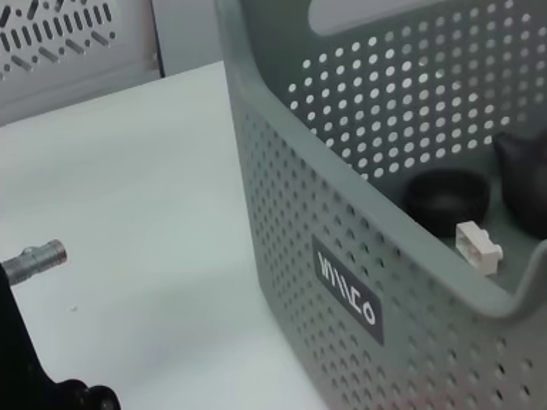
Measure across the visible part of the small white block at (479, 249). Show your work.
Real span ≈ 3.4 cm
Endpoints: (457, 224), (498, 270)
Span in pixels = √((498 − 457)² + (270 − 224)²) = 62 px
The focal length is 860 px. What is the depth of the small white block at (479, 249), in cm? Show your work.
Depth = focal length × real span / span in pixels = 860 × 3.4 / 62 = 47.2 cm
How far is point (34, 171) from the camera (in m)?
0.685
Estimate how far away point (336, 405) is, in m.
0.393
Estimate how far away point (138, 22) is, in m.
0.266
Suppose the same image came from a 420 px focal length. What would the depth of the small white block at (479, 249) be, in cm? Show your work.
Depth = focal length × real span / span in pixels = 420 × 3.4 / 62 = 23.0 cm
